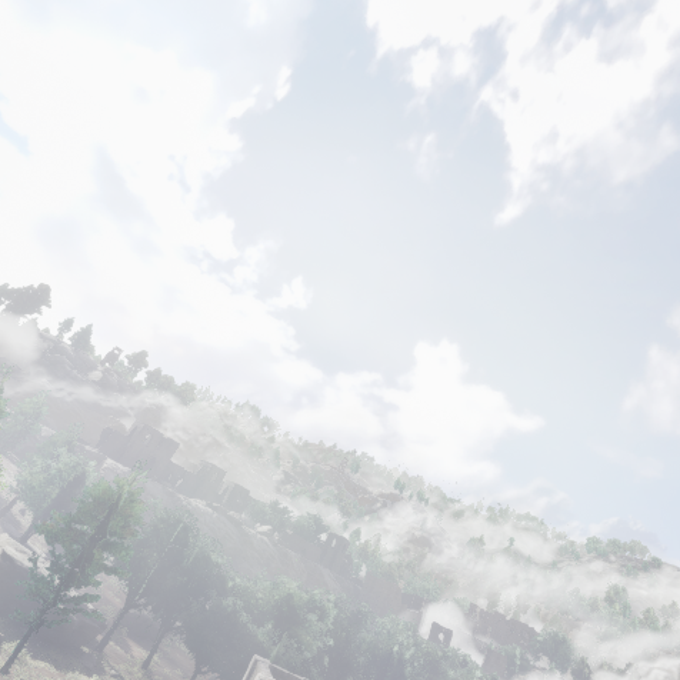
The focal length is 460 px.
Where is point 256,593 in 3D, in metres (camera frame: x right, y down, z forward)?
(-7.84, 24.86, 45.54)

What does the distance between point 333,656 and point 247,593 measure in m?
15.2

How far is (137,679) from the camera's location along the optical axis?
38905 mm

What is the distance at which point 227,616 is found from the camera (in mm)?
41228

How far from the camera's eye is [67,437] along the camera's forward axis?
204 ft

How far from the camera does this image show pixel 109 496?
29843 mm

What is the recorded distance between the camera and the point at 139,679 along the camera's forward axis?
3965cm

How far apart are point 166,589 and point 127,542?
17.9 ft

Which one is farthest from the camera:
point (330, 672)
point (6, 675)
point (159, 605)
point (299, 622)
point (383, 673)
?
point (383, 673)

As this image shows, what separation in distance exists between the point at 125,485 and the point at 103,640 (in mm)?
19876

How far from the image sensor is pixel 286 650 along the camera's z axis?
43.7 metres

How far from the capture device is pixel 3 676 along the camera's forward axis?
85.8 feet

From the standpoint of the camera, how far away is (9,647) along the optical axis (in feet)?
97.5

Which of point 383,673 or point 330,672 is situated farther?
point 383,673

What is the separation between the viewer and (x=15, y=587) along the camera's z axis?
33682 mm

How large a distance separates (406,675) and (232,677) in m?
26.5

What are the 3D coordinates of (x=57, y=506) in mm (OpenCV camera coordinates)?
(-28366, 17084, 49167)

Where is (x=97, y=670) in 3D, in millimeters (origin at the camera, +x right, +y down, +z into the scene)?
(-17698, 24640, 35652)

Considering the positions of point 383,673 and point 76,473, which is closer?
point 76,473

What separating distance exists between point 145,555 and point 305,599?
15641 millimetres

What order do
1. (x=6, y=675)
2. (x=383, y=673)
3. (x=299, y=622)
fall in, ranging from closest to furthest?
(x=6, y=675), (x=299, y=622), (x=383, y=673)

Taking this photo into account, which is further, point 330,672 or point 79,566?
point 330,672

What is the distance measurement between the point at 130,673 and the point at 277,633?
12152 millimetres
